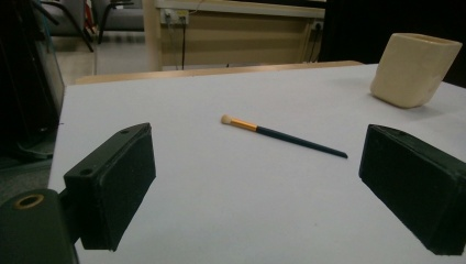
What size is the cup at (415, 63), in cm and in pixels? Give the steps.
Actual size ~ 14.0 cm
Opposite edges: (398, 105), (428, 35)
Size in pixels = sqrt((428 - 398)**2 + (105 - 35)**2) = 76 px
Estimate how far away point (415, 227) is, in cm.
7.6
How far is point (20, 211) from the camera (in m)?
0.055
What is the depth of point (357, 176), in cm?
24.3
